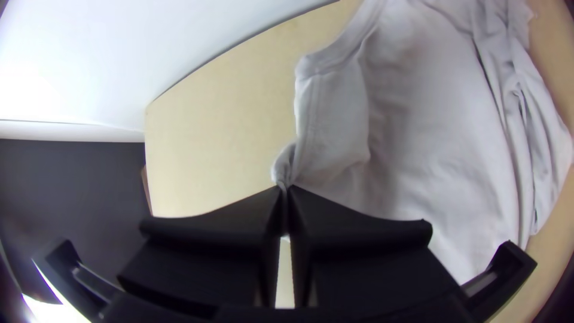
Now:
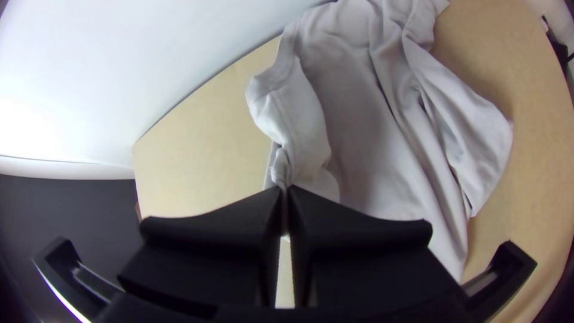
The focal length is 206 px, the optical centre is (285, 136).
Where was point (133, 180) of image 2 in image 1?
[142, 145]
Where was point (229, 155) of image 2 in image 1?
[283, 132]
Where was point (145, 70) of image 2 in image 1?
[176, 12]
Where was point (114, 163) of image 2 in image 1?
[122, 126]
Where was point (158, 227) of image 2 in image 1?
on the gripper
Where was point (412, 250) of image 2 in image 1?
on the gripper
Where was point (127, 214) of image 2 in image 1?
[131, 179]
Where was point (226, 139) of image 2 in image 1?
[281, 111]
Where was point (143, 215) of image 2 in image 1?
[151, 188]
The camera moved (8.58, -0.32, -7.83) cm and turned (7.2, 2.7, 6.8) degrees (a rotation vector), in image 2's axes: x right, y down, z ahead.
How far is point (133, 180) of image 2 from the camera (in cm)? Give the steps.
In image 1: (142, 145)
Lens distortion: too large to triangulate
Estimated depth ≈ 134.8 cm
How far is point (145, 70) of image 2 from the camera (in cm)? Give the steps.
In image 1: (176, 12)
Lens distortion: too large to triangulate
Estimated depth ≈ 33.3 cm
